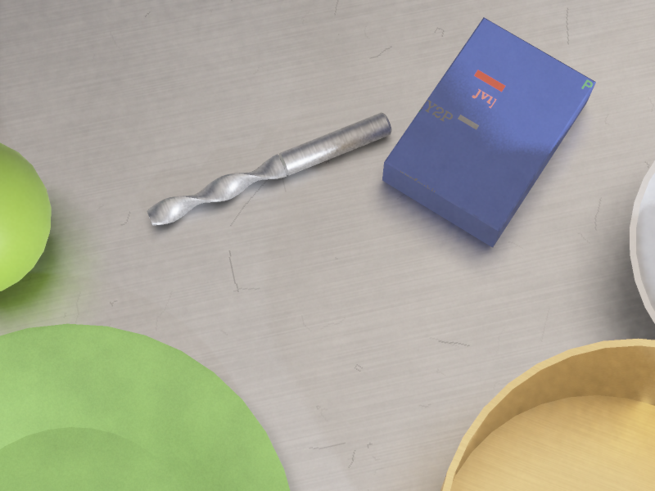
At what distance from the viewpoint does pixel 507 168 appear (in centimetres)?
66.4

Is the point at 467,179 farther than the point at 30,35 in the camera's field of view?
No

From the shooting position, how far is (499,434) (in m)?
0.648

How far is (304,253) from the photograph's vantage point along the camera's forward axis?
0.680m

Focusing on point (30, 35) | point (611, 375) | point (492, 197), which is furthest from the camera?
point (30, 35)

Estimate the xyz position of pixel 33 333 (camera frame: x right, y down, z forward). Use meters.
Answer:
(-0.139, 0.042, 0.645)

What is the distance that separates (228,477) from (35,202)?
156 mm

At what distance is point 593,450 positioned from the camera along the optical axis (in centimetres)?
64.6

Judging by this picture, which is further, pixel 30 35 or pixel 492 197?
pixel 30 35

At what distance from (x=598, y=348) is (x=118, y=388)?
0.227 m

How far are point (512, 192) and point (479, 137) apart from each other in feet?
0.106

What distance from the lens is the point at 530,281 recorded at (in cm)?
67.5

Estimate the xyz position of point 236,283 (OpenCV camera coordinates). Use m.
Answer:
(-0.045, 0.019, 0.675)

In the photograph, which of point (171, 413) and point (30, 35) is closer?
point (171, 413)

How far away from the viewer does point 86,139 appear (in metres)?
0.698

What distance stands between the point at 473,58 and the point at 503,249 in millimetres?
96

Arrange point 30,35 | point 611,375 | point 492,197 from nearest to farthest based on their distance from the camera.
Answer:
point 611,375
point 492,197
point 30,35

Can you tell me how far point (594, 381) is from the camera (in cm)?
62.6

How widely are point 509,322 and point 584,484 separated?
86mm

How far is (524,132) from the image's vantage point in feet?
2.198

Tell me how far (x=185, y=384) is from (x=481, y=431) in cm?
14.2

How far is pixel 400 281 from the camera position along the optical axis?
26.59 inches

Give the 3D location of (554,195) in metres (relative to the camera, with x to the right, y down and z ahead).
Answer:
(0.115, -0.025, 0.689)
